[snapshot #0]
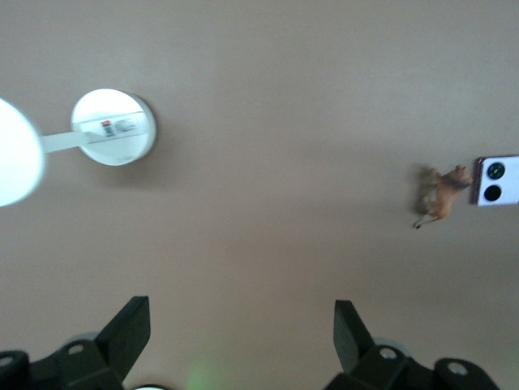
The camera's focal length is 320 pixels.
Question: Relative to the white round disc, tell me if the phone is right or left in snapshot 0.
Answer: Right.

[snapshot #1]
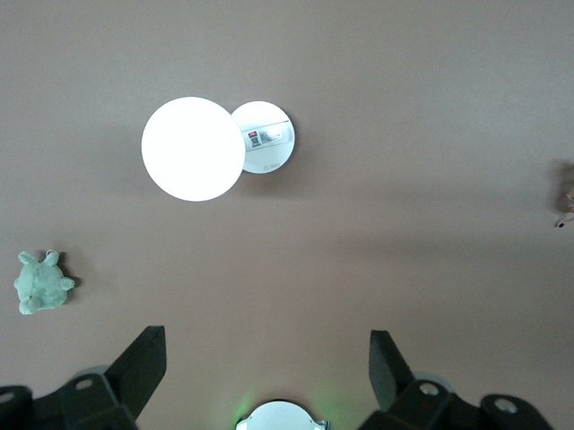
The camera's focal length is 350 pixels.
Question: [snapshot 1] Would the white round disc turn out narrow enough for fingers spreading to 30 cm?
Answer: Yes.

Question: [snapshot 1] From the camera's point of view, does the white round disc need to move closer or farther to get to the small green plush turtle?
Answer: Farther.

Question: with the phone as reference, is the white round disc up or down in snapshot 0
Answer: Up.

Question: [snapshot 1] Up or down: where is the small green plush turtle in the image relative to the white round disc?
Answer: Down.

